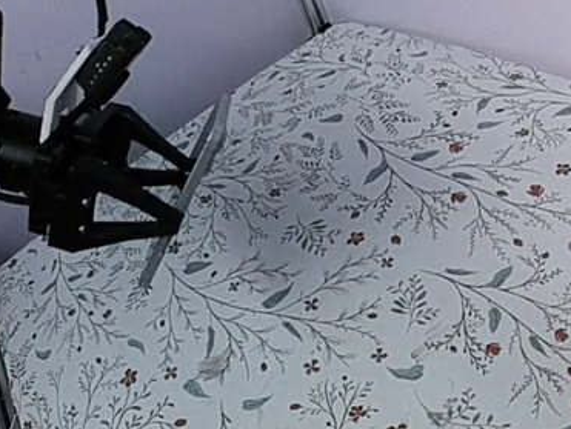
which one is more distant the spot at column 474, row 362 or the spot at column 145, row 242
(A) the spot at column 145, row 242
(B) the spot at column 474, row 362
(A) the spot at column 145, row 242
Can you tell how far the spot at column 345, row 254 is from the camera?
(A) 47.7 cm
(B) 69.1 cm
(A) 47.7 cm
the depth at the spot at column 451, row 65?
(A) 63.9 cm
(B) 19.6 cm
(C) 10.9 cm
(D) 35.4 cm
(A) 63.9 cm
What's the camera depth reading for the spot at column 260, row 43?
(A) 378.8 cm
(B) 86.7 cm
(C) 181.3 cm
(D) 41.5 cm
(B) 86.7 cm
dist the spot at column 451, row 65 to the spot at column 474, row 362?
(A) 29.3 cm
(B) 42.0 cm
(B) 42.0 cm
